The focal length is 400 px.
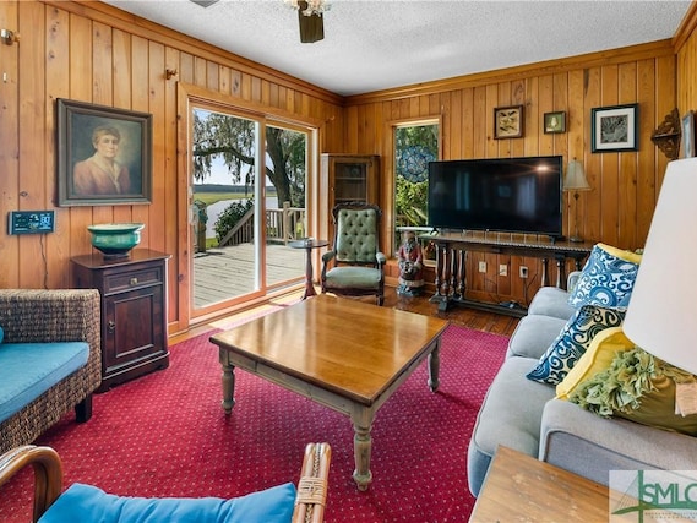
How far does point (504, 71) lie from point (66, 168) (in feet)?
13.3

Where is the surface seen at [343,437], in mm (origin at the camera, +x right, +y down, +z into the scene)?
(-26, 902, 2060)

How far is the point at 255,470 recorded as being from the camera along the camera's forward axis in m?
1.81

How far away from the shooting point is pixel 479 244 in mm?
4017

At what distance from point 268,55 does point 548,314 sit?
131 inches

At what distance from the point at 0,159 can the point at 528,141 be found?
443cm

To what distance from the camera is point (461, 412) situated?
232cm

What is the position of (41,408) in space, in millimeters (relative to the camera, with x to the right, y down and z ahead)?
(-1403, 671, 1819)

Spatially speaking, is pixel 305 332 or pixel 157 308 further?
pixel 157 308

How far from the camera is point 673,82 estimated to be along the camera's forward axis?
11.6ft

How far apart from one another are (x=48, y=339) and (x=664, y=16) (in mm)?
4603

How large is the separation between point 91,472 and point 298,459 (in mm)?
915

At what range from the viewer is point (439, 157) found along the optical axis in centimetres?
480

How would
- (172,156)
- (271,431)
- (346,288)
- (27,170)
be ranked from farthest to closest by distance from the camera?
(346,288) → (172,156) → (27,170) → (271,431)

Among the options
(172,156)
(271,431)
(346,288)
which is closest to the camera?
(271,431)

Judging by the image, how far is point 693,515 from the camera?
0.82 metres

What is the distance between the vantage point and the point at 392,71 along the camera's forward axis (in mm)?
4332

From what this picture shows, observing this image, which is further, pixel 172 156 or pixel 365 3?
pixel 172 156

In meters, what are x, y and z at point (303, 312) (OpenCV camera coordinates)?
(-0.30, 0.34, 2.68)

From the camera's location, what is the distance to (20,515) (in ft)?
5.01

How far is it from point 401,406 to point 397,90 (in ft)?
12.9

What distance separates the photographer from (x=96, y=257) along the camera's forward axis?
273cm
